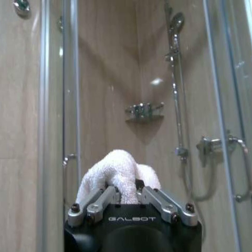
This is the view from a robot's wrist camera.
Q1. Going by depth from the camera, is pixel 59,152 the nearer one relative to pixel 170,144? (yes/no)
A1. yes

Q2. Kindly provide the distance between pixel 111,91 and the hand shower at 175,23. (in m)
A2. 0.61 m

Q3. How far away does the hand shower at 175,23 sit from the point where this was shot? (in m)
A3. 1.28 m

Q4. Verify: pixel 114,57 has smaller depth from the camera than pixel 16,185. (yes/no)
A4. no

